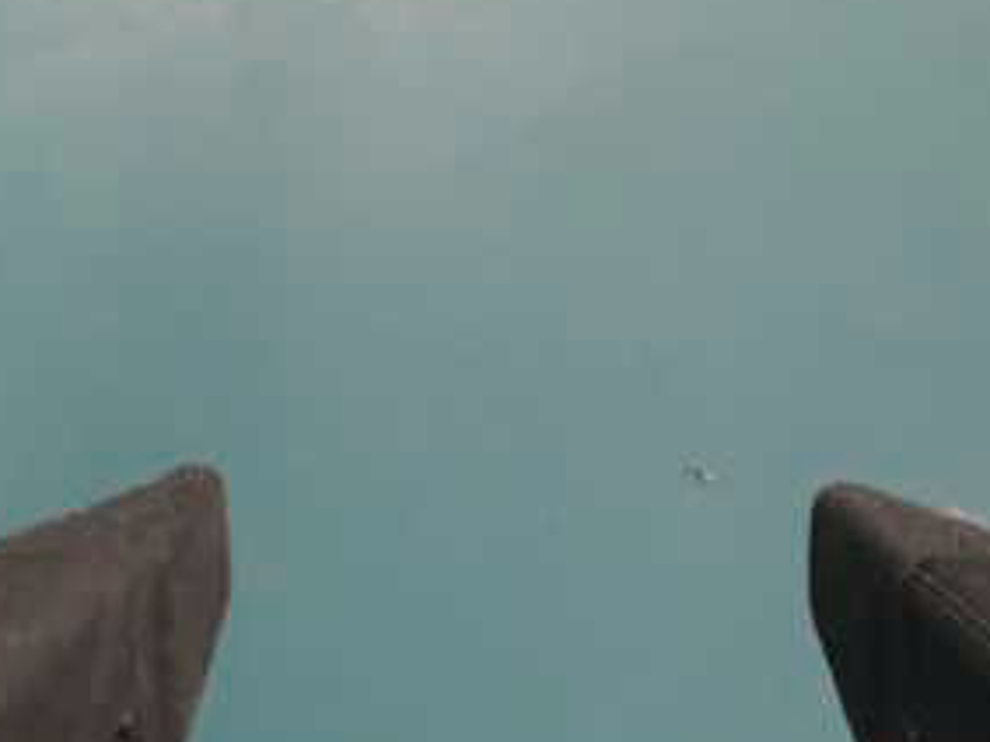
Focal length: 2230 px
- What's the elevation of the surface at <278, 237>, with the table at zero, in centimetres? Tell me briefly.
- Its height is 0.0cm.
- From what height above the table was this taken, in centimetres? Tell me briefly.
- The camera is at 24.2cm.
